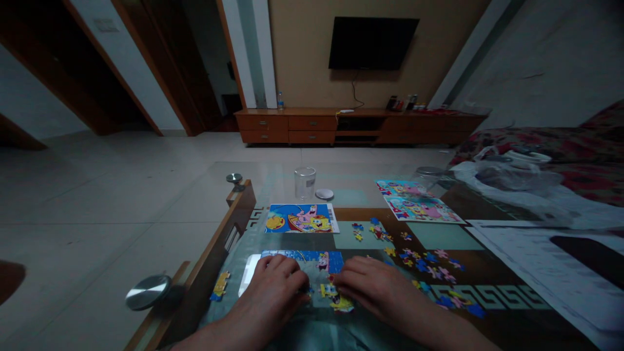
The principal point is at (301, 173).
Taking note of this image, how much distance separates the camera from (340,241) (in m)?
0.32

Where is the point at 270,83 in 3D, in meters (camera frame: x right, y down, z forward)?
(-0.309, -1.186, 1.517)

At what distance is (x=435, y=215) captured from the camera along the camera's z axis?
380 millimetres

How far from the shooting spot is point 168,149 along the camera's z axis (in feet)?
5.45

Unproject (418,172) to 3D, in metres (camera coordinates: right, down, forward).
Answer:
(0.289, -0.003, 0.377)

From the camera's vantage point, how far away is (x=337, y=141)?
1595 millimetres

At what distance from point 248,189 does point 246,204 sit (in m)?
0.08

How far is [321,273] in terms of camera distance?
0.26 m

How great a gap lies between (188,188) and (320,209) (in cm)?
110.6

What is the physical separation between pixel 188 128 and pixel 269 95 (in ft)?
3.87

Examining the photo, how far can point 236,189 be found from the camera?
578 mm

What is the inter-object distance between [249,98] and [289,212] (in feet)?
5.80

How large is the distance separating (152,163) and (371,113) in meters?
2.23

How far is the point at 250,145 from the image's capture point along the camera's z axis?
168.3 centimetres

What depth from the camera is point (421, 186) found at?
490mm

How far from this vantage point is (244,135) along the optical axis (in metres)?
1.55

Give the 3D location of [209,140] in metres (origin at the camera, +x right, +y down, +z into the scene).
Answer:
(-1.156, -0.539, 1.906)

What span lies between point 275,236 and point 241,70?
187.1 centimetres
